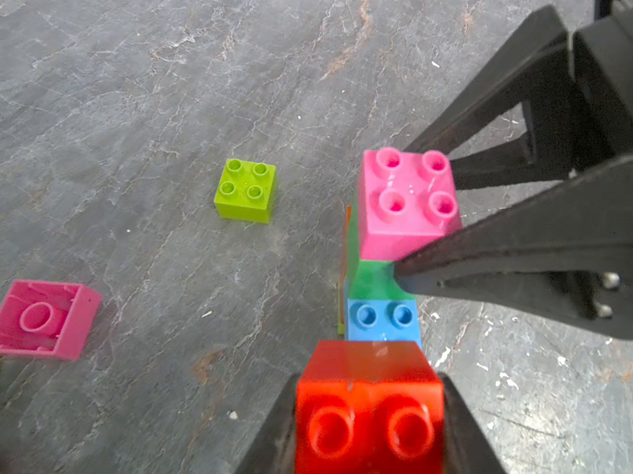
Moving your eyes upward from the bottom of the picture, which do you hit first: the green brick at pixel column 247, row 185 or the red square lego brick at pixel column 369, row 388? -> The red square lego brick.
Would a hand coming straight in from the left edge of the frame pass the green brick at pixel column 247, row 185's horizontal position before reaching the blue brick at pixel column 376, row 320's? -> Yes.
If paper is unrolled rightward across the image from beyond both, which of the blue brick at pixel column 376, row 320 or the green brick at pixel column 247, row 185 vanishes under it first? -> The green brick.
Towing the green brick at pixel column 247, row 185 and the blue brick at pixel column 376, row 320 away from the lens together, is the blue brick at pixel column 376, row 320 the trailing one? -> Yes.
